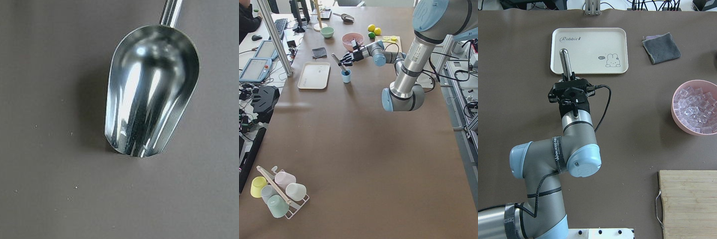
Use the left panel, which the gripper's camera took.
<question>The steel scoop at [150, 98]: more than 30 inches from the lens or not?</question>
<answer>no</answer>
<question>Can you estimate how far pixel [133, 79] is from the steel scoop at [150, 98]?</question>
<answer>1.2 inches</answer>
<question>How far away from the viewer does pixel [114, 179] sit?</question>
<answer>15.8 inches</answer>
